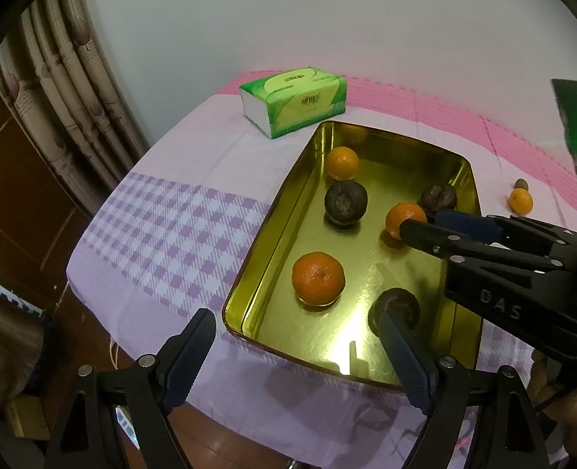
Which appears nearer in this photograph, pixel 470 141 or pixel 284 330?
pixel 284 330

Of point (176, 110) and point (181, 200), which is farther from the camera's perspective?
point (176, 110)

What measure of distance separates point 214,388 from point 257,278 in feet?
0.329

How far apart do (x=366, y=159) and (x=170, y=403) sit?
11.39 inches

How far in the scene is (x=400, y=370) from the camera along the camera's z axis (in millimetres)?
78

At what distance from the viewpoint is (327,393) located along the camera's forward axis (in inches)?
5.89

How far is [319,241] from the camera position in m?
0.219

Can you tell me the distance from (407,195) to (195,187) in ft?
0.815

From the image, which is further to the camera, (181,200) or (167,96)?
(167,96)

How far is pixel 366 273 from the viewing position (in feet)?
0.648

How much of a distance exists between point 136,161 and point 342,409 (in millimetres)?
1203

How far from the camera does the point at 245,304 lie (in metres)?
0.174

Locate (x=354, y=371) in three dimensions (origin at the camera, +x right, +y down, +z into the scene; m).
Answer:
(0.050, 0.103, 0.156)

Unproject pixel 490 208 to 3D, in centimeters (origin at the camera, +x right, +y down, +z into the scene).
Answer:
(25.1, -3.7, 22.0)

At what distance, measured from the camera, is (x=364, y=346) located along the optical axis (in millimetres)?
165

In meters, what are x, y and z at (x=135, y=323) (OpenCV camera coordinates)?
(-0.155, 0.087, 0.193)

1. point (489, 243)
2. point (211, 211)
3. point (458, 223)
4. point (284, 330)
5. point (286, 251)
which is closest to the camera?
point (489, 243)

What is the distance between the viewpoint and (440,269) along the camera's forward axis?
0.190 metres

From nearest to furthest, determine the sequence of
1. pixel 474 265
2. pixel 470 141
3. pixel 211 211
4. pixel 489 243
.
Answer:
pixel 474 265 < pixel 489 243 < pixel 211 211 < pixel 470 141

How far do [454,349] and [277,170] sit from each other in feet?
0.849

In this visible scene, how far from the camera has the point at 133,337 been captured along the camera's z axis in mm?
186

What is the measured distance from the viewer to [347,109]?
0.348m

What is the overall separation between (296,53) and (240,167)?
1.200 ft
